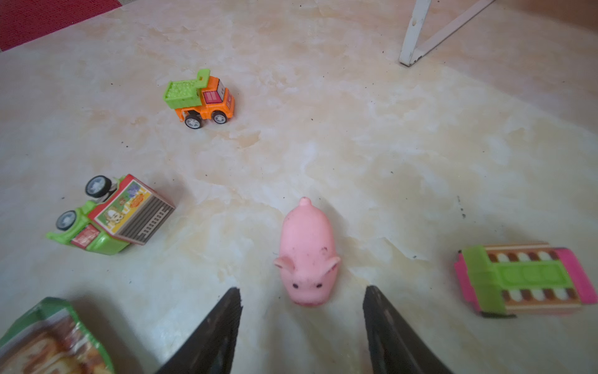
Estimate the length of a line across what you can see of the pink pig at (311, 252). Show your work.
True size ≈ 3.1 cm
Endpoints: (280, 245), (340, 259)
Apparent size = √((340 − 280)² + (259 − 245)²) = 62 px
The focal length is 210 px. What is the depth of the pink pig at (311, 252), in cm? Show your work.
Distance = focal length × true size / apparent size = 210 × 3.1 / 62 = 10.5 cm
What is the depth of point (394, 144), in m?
0.161
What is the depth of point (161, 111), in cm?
20.3
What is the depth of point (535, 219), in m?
0.126
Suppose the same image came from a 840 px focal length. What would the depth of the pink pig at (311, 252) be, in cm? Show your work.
Distance = focal length × true size / apparent size = 840 × 3.1 / 62 = 42.0 cm
